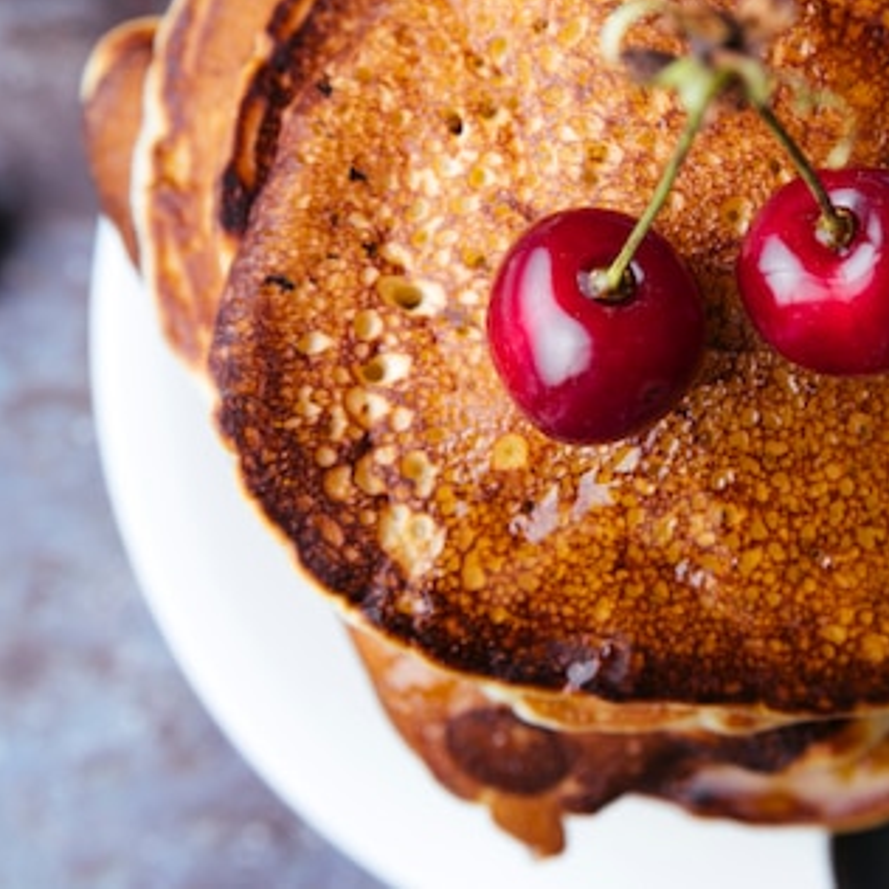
How far does the cherry stem seen at x=696, y=105 lie from the point of view of this shot? (Unit: cm) 30.7 cm
How wide does the hand have to open to take the red cherry seen at x=592, y=330? (Unit: cm) 2.2 cm
checking depth order, the browned pancake crust seen at x=755, y=445 or the green stem seen at x=665, y=184 nearer the camera? the green stem
